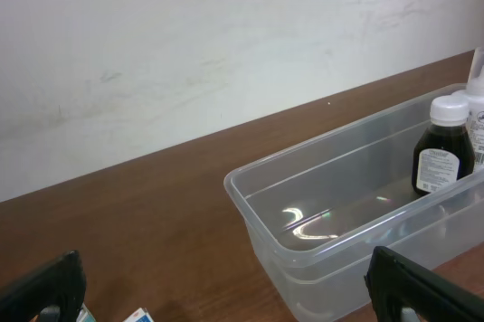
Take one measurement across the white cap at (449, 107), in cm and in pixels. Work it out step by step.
Real size ~ 2.9 cm
Edge pixels: (449, 96), (449, 126)
Size in pixels = 126 - 96 = 30 px
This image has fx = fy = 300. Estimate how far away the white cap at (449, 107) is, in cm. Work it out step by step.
Depth = focal length * real size / size in pixels = 300 * 2.9 / 30 = 29.0 cm
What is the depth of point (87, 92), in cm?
54.3
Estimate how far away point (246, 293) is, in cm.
28.4
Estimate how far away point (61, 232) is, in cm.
44.2
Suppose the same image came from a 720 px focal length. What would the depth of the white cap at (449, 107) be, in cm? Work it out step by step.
Depth = focal length * real size / size in pixels = 720 * 2.9 / 30 = 69.6 cm
